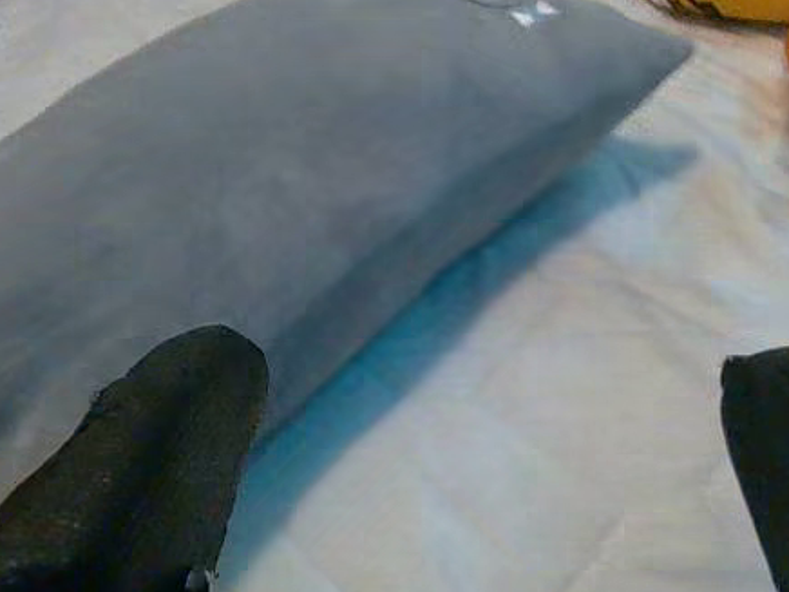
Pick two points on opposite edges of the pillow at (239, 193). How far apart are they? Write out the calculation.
Actual size: about 17.8 cm
Opposite edges: (136, 52), (354, 350)
Size in pixels = sqrt((354 - 136)^2 + (350 - 52)^2) = 369 px
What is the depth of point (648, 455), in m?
0.333
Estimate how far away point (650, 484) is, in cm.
32.6
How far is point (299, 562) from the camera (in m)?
0.325
